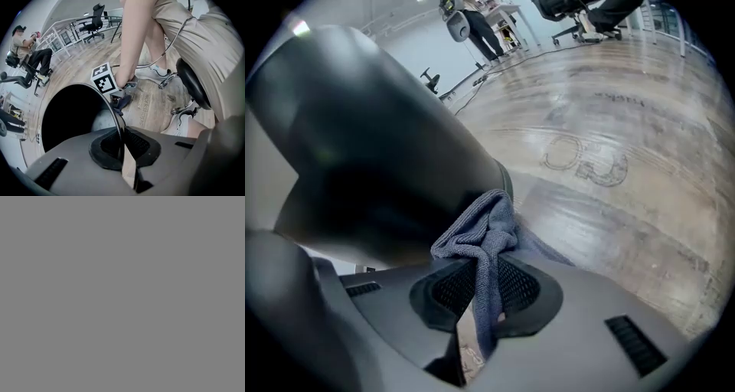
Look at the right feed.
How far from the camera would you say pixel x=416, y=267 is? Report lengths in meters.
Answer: Around 0.061 m
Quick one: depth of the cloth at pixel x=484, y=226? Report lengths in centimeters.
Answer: Around 10.5 cm
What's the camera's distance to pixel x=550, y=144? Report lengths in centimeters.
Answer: Around 15.2 cm
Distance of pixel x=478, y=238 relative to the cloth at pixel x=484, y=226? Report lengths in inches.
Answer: Around 0.5 in
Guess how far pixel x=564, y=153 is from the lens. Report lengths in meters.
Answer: Around 0.134 m
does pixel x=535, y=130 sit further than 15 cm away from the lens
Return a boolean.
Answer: True
